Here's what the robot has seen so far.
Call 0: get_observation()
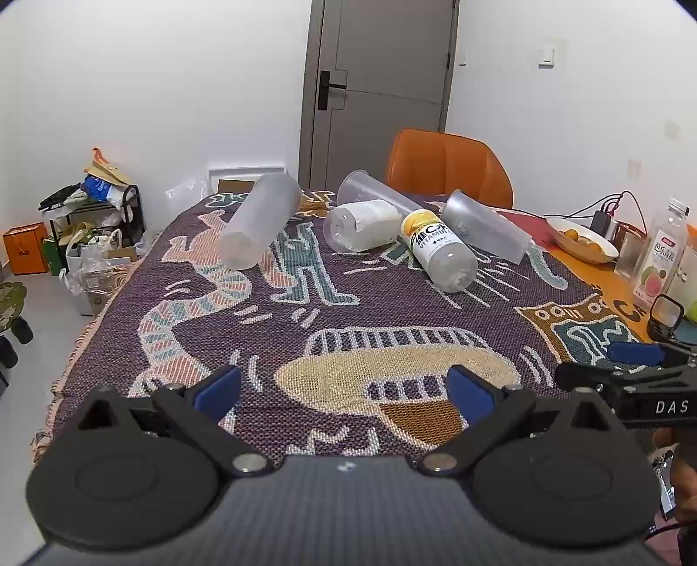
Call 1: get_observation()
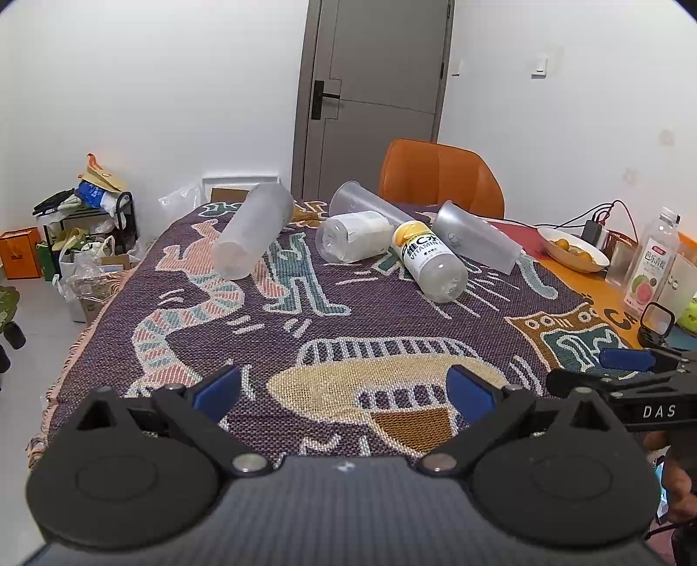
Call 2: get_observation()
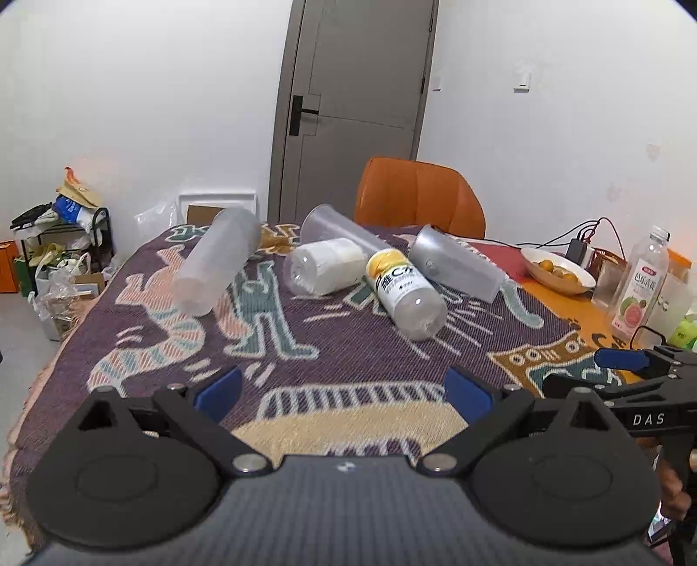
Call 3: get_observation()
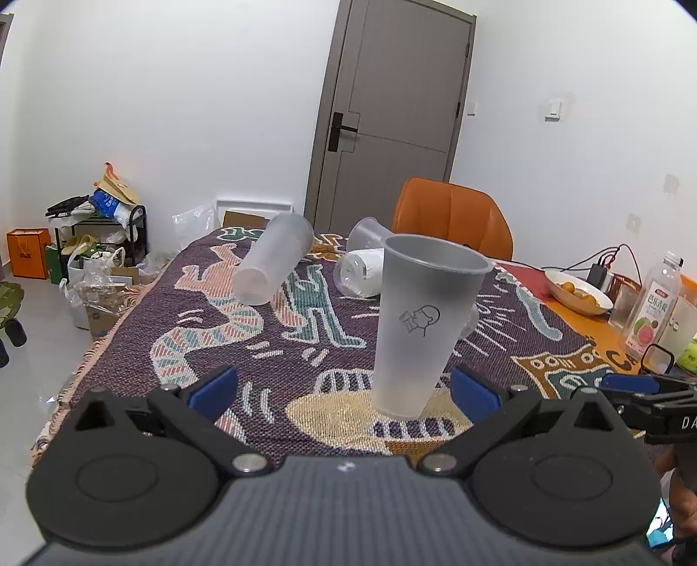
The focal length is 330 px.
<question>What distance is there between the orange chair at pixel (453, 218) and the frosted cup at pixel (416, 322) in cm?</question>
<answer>approximately 93.5 cm</answer>
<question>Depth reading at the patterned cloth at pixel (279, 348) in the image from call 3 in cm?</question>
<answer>approximately 33.1 cm</answer>
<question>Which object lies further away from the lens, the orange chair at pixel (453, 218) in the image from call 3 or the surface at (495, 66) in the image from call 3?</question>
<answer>the surface at (495, 66) in the image from call 3</answer>
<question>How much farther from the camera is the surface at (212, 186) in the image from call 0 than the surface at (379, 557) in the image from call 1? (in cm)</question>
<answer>163.7 cm</answer>
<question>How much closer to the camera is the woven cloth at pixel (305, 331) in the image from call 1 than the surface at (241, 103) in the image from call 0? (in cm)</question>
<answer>117.1 cm</answer>
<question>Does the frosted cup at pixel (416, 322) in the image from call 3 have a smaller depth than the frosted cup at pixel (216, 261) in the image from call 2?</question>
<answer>yes</answer>
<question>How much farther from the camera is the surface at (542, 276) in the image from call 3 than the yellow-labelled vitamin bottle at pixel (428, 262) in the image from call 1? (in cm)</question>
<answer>39.3 cm</answer>
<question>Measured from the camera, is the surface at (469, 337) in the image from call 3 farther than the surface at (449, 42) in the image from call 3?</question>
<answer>no</answer>
